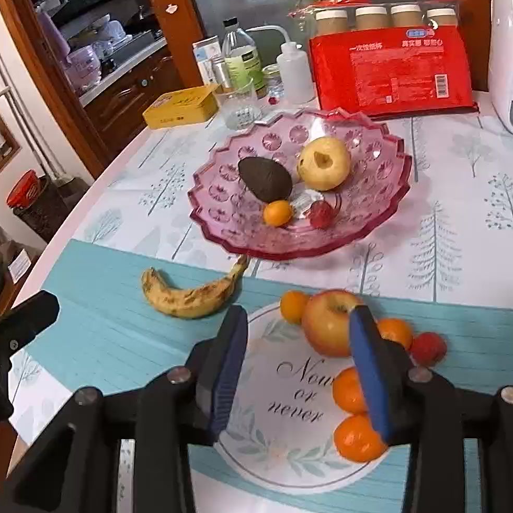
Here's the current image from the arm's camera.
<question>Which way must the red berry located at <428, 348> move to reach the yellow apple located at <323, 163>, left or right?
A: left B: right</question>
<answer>A: left</answer>
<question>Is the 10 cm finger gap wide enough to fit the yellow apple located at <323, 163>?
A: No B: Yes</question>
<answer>B: Yes</answer>
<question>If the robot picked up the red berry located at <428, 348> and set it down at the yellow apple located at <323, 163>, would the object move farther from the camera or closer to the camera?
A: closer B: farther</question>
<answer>B: farther</answer>
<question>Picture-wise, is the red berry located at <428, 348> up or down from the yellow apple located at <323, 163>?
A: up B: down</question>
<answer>B: down</answer>
